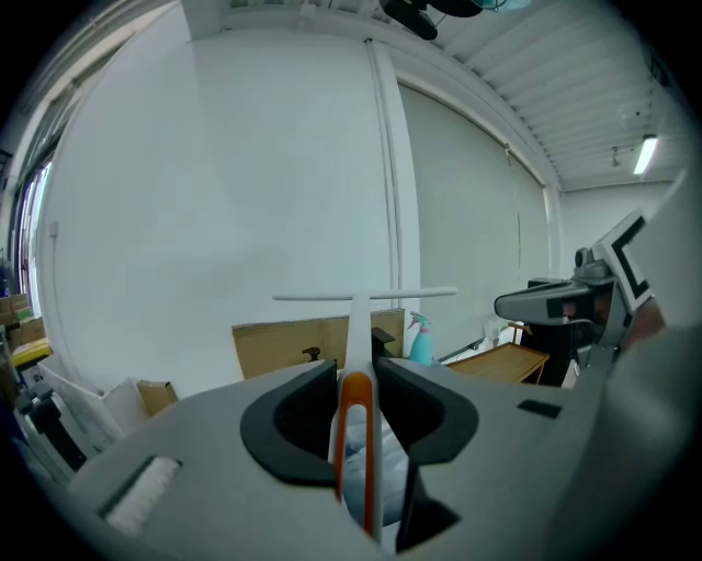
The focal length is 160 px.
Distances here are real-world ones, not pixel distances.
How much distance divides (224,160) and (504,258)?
204.1 centimetres

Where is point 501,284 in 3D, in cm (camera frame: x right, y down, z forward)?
(139.5, 4.5, 124.5)

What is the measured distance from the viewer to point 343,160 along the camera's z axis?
531mm

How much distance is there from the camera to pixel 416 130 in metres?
0.86

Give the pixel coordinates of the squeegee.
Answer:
(358, 329)

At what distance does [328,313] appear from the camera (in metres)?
0.55

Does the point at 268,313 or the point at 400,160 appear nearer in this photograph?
the point at 268,313

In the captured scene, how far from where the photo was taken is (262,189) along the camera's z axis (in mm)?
455

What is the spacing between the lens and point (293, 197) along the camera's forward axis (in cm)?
49.0

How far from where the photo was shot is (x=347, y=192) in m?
0.55

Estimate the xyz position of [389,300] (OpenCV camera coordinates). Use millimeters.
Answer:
(143, 82, 627)

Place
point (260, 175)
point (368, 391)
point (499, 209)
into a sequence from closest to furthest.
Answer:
point (368, 391)
point (260, 175)
point (499, 209)

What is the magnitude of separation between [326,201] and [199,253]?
44.9cm

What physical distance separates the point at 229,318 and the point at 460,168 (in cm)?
165.1

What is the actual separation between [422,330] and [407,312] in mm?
99

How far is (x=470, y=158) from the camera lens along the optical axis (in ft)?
3.40

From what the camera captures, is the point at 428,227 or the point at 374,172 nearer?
the point at 374,172

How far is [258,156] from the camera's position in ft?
1.43
